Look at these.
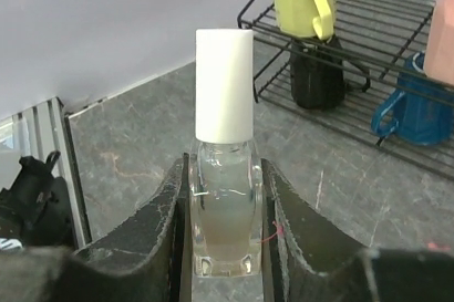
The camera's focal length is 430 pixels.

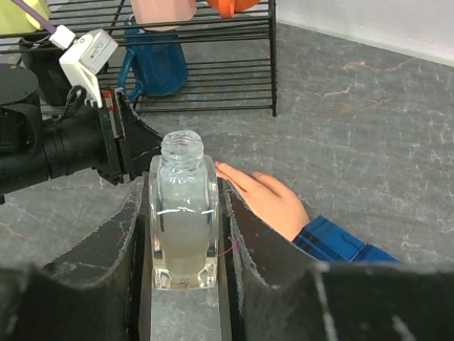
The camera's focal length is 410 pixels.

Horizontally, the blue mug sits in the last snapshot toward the left.
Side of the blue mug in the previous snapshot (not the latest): right.
